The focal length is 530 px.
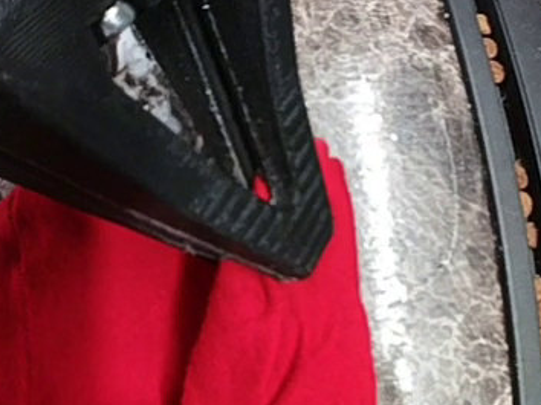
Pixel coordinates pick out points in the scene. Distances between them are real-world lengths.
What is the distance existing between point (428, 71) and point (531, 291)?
0.224ft

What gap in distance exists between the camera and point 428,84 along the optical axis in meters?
0.142

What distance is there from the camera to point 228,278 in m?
0.099

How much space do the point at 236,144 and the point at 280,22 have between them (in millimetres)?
24

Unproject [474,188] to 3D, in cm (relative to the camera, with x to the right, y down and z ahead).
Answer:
(5.5, -0.3, 13.6)

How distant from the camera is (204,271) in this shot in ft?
0.397

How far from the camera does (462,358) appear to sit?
124mm

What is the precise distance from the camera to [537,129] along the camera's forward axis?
14.2 cm

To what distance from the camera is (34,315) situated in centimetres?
11.3

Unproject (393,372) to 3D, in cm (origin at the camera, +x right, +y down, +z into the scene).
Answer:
(3.0, 4.2, 12.2)

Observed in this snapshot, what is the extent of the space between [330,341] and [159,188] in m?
0.049

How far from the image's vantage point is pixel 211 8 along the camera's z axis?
0.086 m

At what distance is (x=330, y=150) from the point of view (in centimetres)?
13.5

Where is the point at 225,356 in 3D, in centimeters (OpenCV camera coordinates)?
(-0.9, 2.9, 9.7)

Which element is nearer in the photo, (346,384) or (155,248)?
(346,384)

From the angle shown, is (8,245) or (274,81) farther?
(8,245)

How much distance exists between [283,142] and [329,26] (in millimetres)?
67

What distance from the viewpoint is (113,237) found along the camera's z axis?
119 millimetres

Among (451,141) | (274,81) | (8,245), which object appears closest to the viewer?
(274,81)

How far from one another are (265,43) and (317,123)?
0.175 ft

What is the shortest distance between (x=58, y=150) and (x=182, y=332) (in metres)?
0.067

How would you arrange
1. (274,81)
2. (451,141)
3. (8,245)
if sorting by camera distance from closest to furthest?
1. (274,81)
2. (8,245)
3. (451,141)
